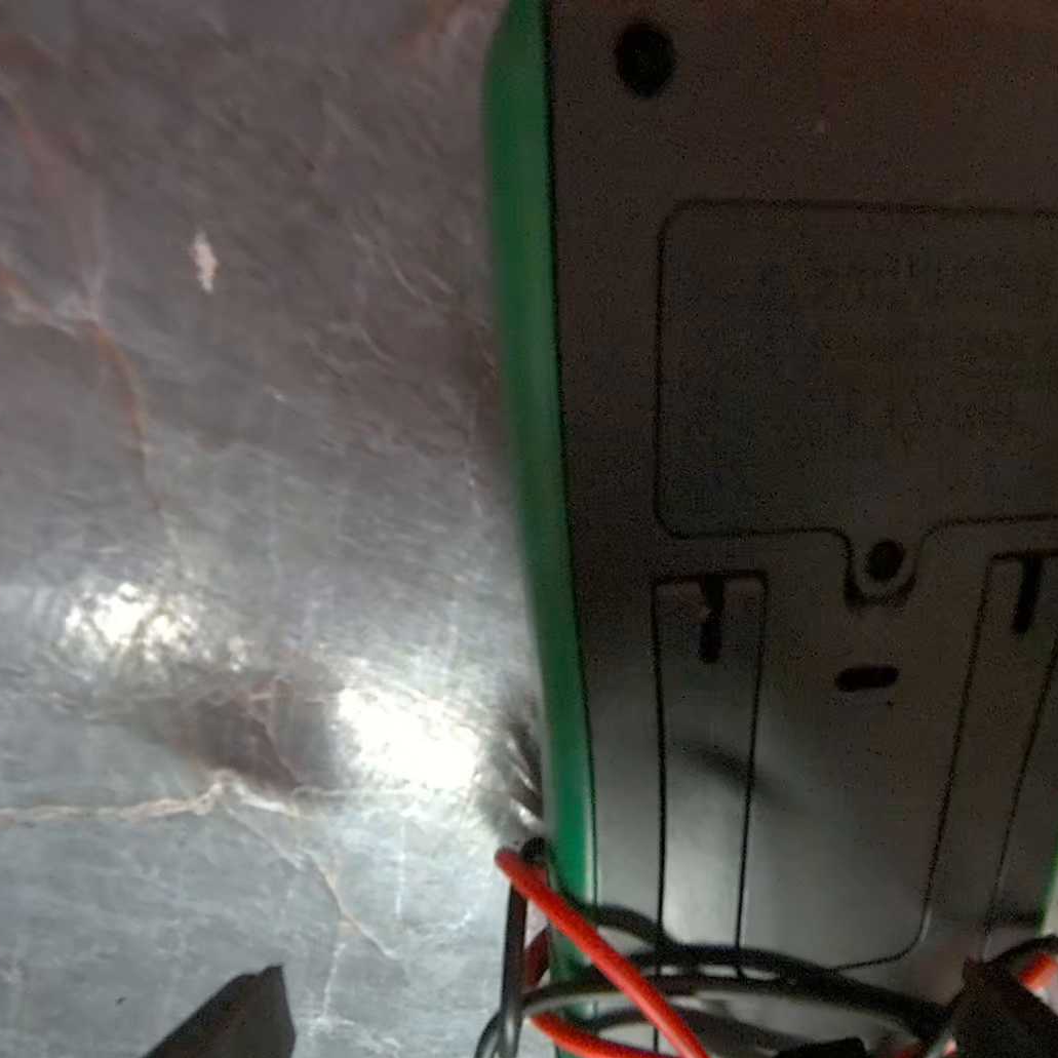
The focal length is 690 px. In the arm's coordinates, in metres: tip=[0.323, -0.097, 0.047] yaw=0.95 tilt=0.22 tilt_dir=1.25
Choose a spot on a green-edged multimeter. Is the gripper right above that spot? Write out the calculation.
Green-edged multimeter: pixel (867, 428)
Spot straight below the gripper: (614, 989)
Gap right in the image ≈ 0.030 m
Gap up in the image ≈ 0.071 m
Image right, in the arm's axes = (cos(yaw), sin(yaw)) = (cos(0.95), sin(0.95)) = (0.582, 0.813)
Image up, in the arm's axes = (-sin(yaw), cos(yaw)) = (-0.813, 0.582)
Move = gap right * image right + gap up * image up = 0.030 * (0.582, 0.813) + 0.071 * (-0.813, 0.582) = (-0.040, 0.066) m
Target = tip + move = (0.323, -0.097) + (-0.040, 0.066) = (0.283, -0.031) m
Distance to move = sqrt((-0.040)^2 + 0.066^2) = 0.077 m
Lined up (within 0.02 m)? 0.077 >= 0.02, so no
